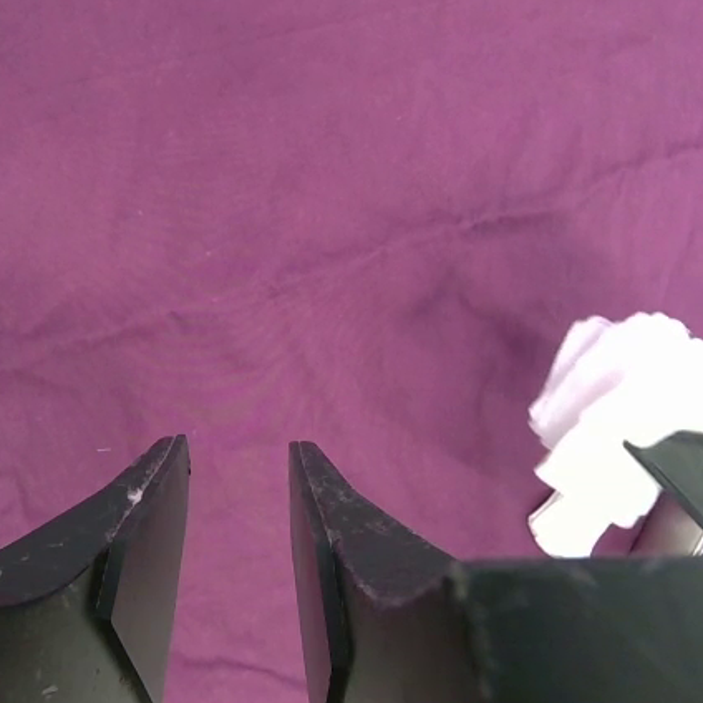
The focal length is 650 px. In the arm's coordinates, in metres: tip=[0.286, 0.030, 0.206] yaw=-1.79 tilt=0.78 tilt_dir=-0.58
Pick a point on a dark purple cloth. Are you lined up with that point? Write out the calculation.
Dark purple cloth: pixel (244, 213)
Where the gripper would land if lowered straight down: (125, 349)
Gap right in the image: about 0.064 m
Gap up in the image: about 0.068 m
Image right, in the arm's axes = (cos(yaw), sin(yaw)) = (cos(-1.79), sin(-1.79)) = (-0.217, -0.976)
Image up, in the arm's axes = (-sin(yaw), cos(yaw)) = (0.976, -0.217)
Move = gap right * image right + gap up * image up = 0.064 * (-0.217, -0.976) + 0.068 * (0.976, -0.217) = (0.052, -0.077) m
New position = tip + move = (0.286, 0.030) + (0.052, -0.077) = (0.338, -0.047) m
Distance to move = sqrt(0.052^2 + (-0.077)^2) = 0.093 m
Lined up (within 0.02 m)? 0.093 >= 0.02, so no
